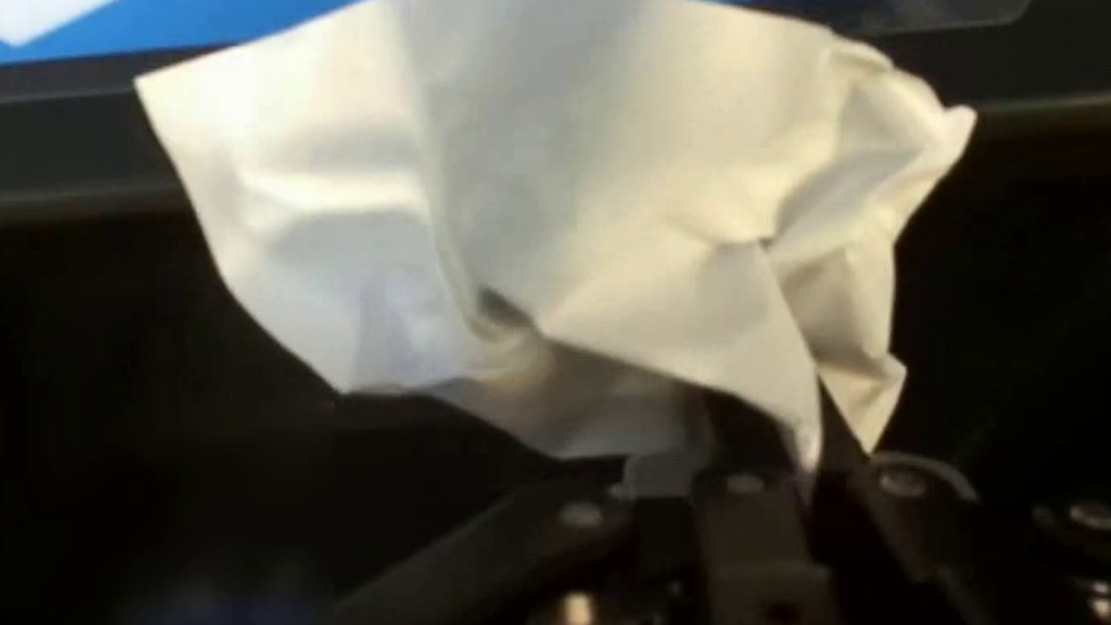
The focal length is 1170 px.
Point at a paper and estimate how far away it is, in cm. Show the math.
Pixel: (557, 196)
Edges: (194, 206), (895, 238)
Span in pixels = sqrt((895 - 194)^2 + (238 - 206)^2) = 702 px
Real span: about 9.2 cm
Depth = focal length * real span / span in pixels = 1170 * 9.2 / 702 = 15.3 cm
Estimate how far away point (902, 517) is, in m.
0.116
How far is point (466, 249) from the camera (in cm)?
14.9
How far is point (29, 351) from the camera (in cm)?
42.7
